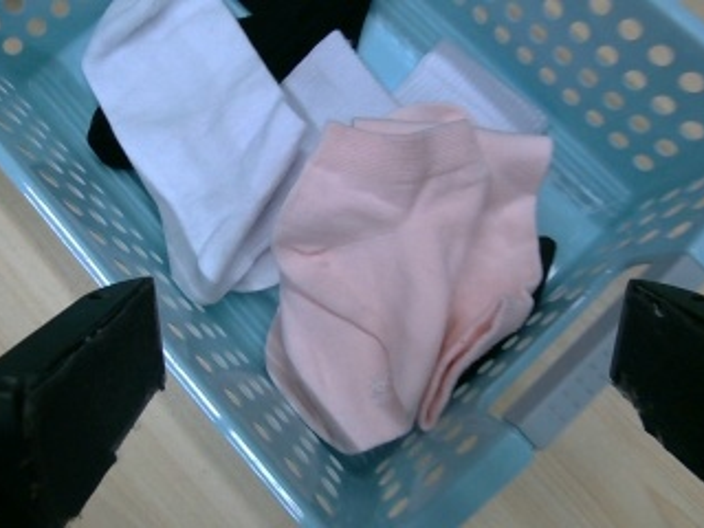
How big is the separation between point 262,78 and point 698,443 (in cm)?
21.5

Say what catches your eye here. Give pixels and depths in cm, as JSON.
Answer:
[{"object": "white sock", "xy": [199, 133], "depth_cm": 22.7}, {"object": "blue basket", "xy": [650, 122], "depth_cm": 20.3}, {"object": "pink sock", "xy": [408, 265], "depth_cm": 20.1}]

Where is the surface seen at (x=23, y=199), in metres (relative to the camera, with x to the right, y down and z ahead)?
(-0.172, -0.034, 0.246)

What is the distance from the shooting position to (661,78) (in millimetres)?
186

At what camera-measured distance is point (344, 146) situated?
0.625ft

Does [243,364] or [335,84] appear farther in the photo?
[335,84]

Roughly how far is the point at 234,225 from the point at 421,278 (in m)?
0.083

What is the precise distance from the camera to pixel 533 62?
23.0 cm

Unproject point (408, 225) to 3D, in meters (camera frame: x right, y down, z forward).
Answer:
(0.023, -0.016, 0.201)

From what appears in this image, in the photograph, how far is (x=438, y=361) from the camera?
192mm

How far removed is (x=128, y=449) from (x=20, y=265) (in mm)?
109

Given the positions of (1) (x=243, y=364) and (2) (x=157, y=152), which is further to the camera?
(2) (x=157, y=152)

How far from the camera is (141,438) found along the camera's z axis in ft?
0.739

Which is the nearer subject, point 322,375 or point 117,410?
point 117,410

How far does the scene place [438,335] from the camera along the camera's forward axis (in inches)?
7.50

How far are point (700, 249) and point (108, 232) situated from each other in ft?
0.683

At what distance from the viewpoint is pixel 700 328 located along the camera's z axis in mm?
72

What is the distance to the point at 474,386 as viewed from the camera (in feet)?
0.633
